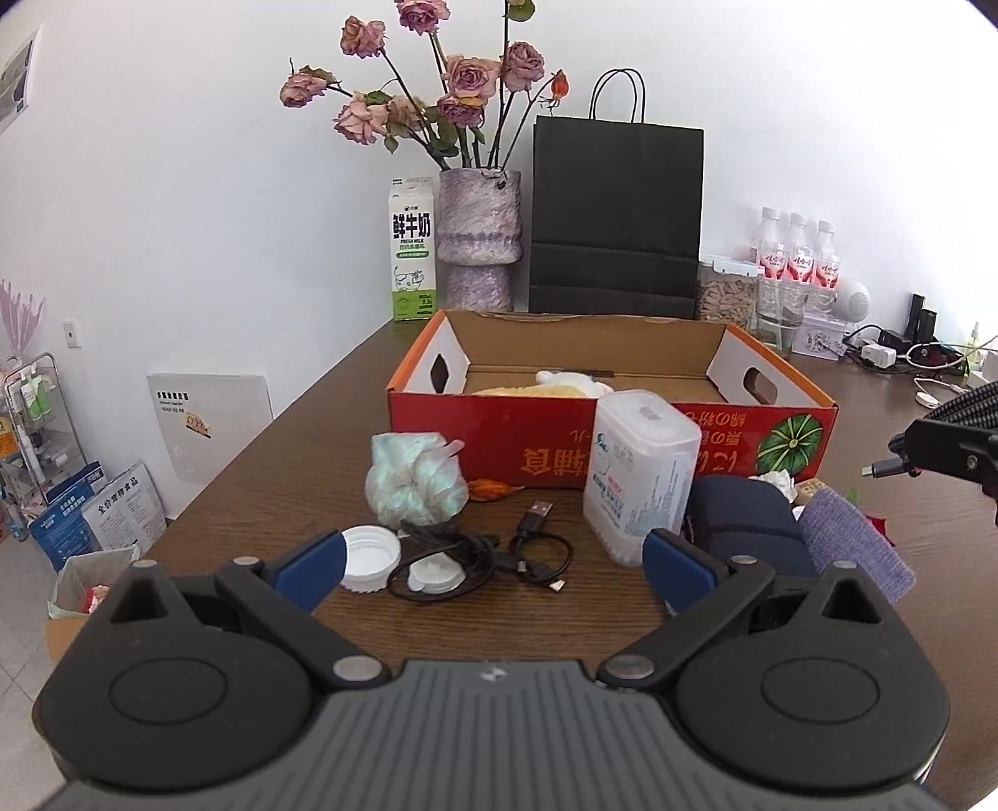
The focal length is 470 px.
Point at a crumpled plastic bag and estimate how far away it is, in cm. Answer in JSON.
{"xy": [415, 480], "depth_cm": 25.7}
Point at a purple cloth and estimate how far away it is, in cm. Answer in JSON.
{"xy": [851, 536], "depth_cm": 20.2}
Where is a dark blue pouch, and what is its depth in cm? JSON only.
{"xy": [742, 521], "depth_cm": 23.5}
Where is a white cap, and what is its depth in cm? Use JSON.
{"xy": [371, 558], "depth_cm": 23.9}
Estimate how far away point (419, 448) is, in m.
0.262
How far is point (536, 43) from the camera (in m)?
0.598
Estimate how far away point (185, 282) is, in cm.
87.3
